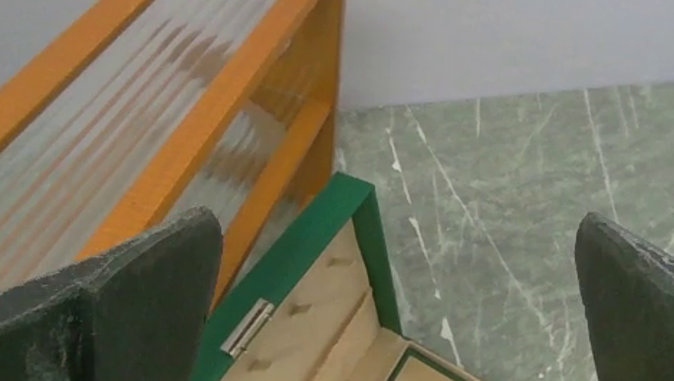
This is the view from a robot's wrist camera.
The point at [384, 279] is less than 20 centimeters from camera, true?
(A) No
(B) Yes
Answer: (A)
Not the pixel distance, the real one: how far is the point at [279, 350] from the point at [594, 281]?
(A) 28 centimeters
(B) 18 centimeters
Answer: (A)
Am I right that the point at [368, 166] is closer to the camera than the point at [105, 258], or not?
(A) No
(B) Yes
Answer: (A)
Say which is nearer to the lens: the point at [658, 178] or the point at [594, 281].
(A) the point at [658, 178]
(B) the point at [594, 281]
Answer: (B)
